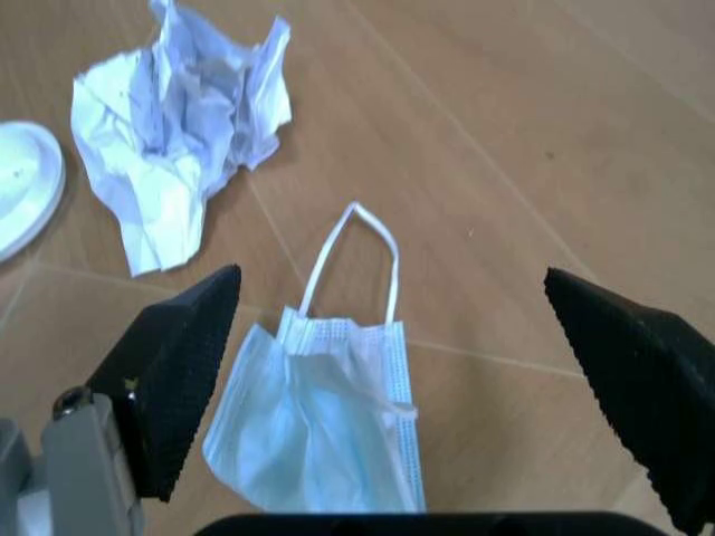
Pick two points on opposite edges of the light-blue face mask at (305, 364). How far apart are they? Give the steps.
Actual size ≈ 10.0 cm
Edge pixels: (231, 371), (405, 355)
Size in pixels = √((405 − 231)² + (371 − 355)²) = 175 px
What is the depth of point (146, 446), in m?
0.070
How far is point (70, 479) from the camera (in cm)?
5.7
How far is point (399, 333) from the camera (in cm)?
21.6
